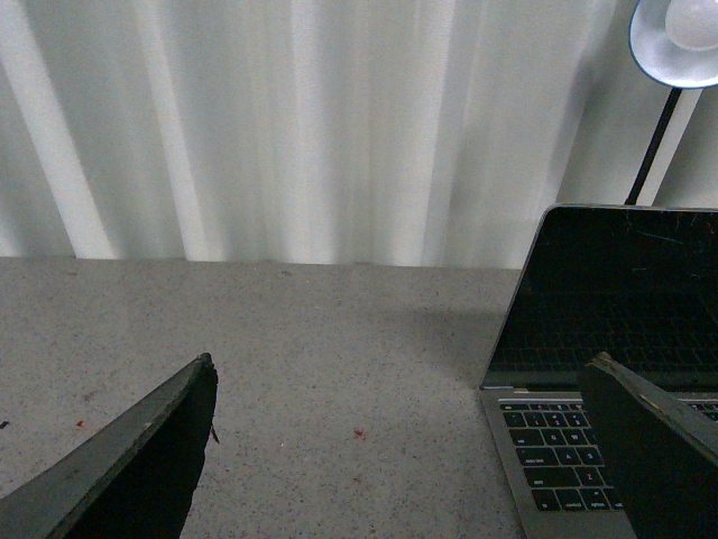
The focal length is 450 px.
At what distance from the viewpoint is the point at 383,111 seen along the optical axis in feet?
1.70

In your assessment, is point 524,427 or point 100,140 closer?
point 524,427

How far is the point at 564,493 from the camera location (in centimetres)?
33.4

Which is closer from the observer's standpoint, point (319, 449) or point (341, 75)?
point (319, 449)

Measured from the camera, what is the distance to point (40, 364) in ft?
1.42

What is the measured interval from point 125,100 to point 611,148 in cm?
57.7

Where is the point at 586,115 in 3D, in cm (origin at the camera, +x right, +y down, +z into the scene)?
(26.8, -19.0, 52.3)

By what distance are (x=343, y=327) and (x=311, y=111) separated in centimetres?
24.6

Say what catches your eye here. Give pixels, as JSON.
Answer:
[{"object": "laptop", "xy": [606, 326]}]

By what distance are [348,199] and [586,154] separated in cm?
30.1

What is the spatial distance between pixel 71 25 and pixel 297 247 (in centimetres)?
34.0

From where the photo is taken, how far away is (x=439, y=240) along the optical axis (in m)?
0.61

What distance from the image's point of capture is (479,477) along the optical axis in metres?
0.35

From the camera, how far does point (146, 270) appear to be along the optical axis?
1.936ft

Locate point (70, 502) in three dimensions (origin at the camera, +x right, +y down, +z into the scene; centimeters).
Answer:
(-3.9, 3.0, 6.0)

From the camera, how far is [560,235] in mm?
314

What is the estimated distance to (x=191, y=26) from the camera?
0.46 meters

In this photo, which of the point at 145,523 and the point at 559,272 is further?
the point at 559,272
